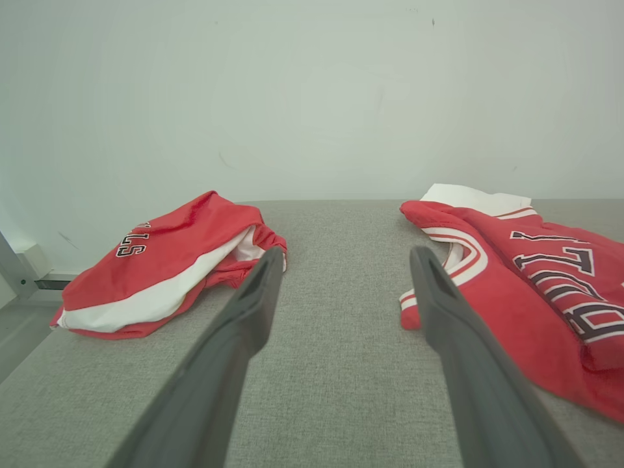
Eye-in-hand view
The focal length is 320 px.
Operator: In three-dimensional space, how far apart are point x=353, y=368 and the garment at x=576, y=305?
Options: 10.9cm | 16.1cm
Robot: 16.1cm
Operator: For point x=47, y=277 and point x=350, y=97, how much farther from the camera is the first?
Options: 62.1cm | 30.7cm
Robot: 30.7cm
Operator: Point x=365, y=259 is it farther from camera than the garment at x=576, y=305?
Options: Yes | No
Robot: Yes
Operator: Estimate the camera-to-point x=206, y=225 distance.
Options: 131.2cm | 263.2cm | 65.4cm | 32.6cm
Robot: 32.6cm
